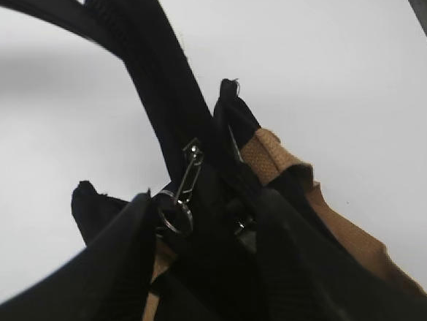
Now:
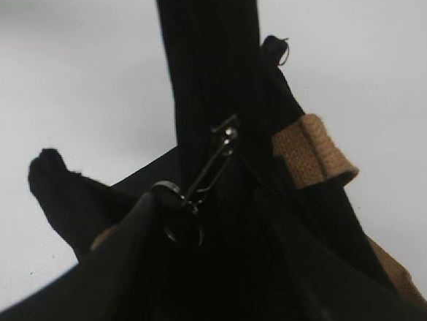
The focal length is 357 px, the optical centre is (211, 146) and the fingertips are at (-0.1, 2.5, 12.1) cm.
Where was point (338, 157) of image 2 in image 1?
[284, 156]
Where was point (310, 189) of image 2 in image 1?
[272, 183]
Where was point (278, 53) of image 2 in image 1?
[232, 90]
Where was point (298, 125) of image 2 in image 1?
[255, 138]
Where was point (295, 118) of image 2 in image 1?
[252, 133]
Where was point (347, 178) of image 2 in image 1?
[300, 172]
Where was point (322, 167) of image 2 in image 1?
[276, 165]
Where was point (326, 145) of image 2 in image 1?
[275, 148]
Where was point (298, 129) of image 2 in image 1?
[256, 141]
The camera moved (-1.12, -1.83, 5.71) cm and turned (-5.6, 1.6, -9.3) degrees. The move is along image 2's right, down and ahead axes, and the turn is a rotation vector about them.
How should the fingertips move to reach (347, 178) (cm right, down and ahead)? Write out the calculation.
In image 1: (300, 172)
Lens distortion: small
Corrected for the turn = (300, 172) rotated by (5.6, -1.6, 9.3) degrees = (287, 150)
Disparity in x = 287 - 347 = -60 px
Pixels from centre = 287 - 211 = 76 px
Depth = (focal length × move right - pixels from centre × move ahead) / disparity = (357 × (-1.12) - 76 × 5.71) / (-60) = (-399.84 - 433.96) / (-60) = -833.8 / (-60) = 13.9 cm
Right of the camera = (x - centre x) × depth / focal length = (347 - 211) × 13.9 / 357 = 5.3 cm
Down from the camera = (y - centre y) × depth / focal length = (178 - 146) × 13.9 / 357 = 1.2 cm
From the fingertips = (right, down, depth) - fingertips = (5.3, 1.2, 13.9) - (-0.1, 2.5, 12.1) = (5.4, -1.3, 1.8) cm
Between the fingers? no
